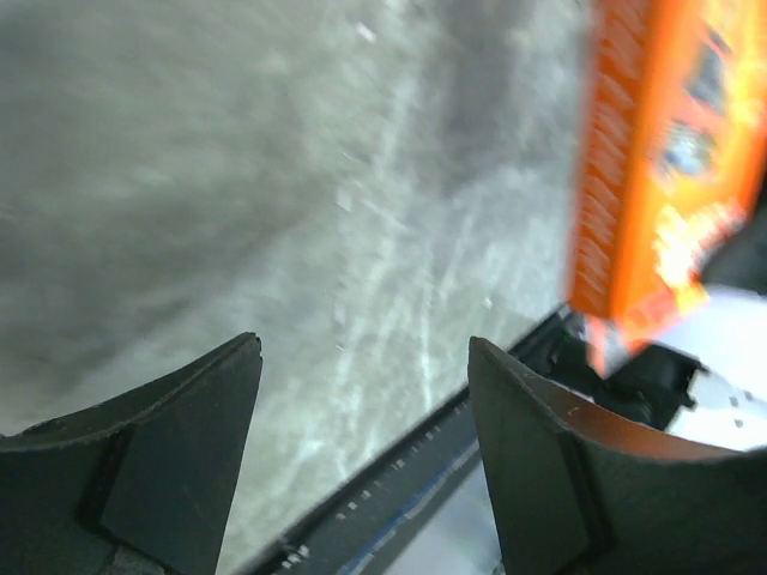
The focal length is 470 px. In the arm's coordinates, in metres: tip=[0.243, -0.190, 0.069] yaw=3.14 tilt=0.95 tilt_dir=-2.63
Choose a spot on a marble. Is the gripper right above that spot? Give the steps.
Marble: pixel (331, 179)
Going straight down, the gripper lands at: (243, 288)
Error right in the image ≈ 0.049 m
Error up in the image ≈ 0.035 m
Image right, in the arm's axes = (cos(yaw), sin(yaw)) = (cos(3.14), sin(3.14)) = (-1.000, 0.002)
Image up, in the arm's axes = (-sin(yaw), cos(yaw)) = (-0.002, -1.000)
Move = error right × image right + error up × image up = 0.049 × (-1.000, 0.002) + 0.035 × (-0.002, -1.000) = (-0.049, -0.035) m
Target = tip + move = (0.243, -0.190) + (-0.049, -0.035) = (0.194, -0.225) m
Length of the move = √((-0.049)² + (-0.035)²) = 0.060 m
Lined up (within 0.02 m)? 0.060 ≥ 0.02, so no
